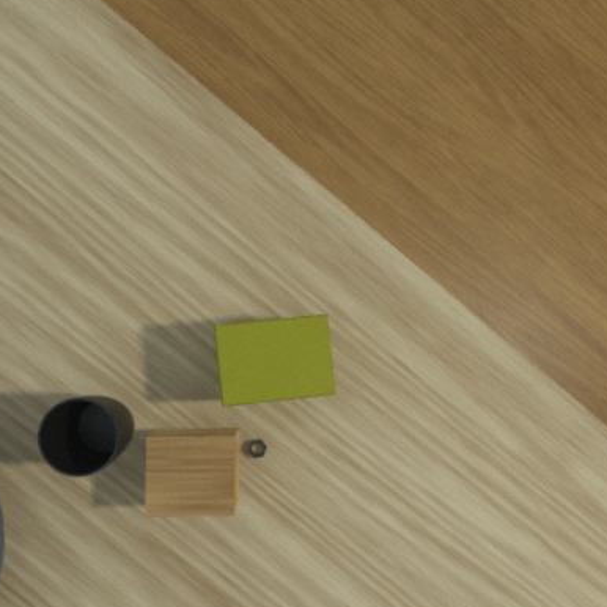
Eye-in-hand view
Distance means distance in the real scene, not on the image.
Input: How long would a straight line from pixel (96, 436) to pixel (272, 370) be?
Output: roughly 0.152 m
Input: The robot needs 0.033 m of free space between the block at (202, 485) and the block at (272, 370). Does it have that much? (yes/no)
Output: no
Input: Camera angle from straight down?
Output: roughly 5 degrees
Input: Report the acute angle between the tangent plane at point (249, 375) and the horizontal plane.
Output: roughly 0 degrees
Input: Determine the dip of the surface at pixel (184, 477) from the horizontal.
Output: roughly 0 degrees
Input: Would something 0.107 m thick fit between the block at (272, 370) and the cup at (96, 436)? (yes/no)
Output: no
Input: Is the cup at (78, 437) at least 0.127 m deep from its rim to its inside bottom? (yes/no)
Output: no
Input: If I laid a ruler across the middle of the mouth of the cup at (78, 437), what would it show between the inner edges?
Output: roughly 0.047 m
